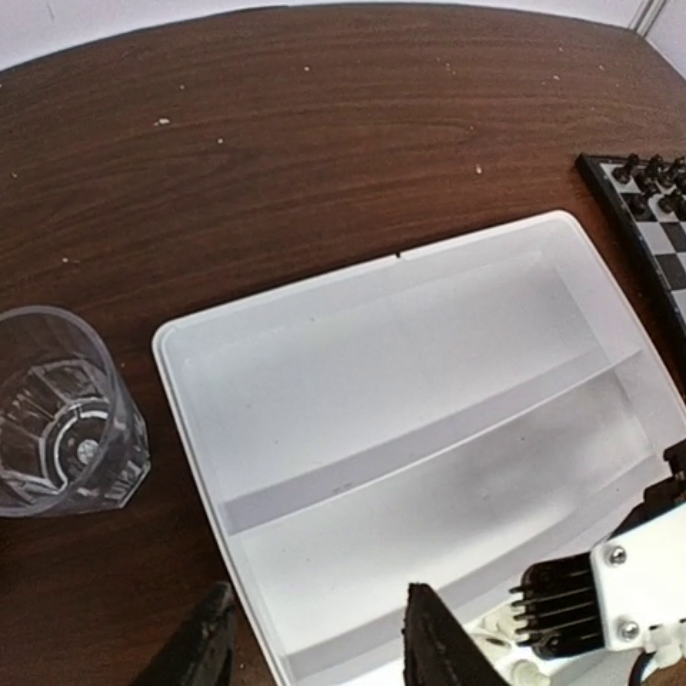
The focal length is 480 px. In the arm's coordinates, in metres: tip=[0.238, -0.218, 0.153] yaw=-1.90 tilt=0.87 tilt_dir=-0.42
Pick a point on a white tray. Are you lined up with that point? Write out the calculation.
White tray: pixel (445, 413)
Going straight down, the gripper lands at: (293, 584)
Offset right in the image: about 0.082 m
Offset up in the image: about 0.090 m
Image right, in the arm's axes = (cos(yaw), sin(yaw)) = (cos(-1.90), sin(-1.90)) = (-0.323, -0.946)
Image up, in the arm's axes = (-sin(yaw), cos(yaw)) = (0.946, -0.323)
Move = offset right * image right + offset up * image up = 0.082 * (-0.323, -0.946) + 0.090 * (0.946, -0.323) = (0.059, -0.107) m
Goal = tip + move = (0.238, -0.218) + (0.059, -0.107) = (0.297, -0.325) m
Length of the move = sqrt(0.059^2 + (-0.107)^2) = 0.122 m
Lined up (within 0.02 m)? 0.122 >= 0.02, so no
